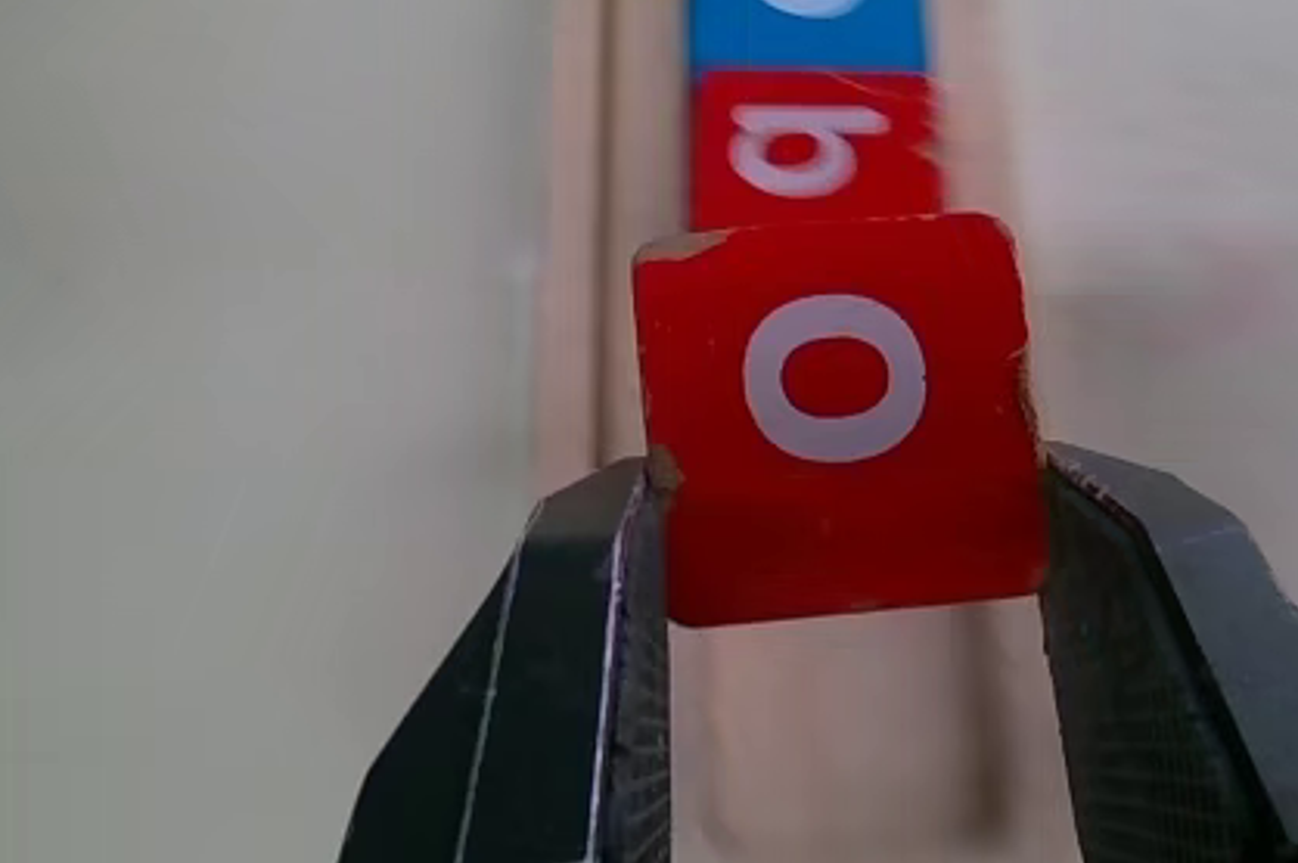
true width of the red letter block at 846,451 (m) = 0.030
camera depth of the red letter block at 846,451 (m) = 0.097
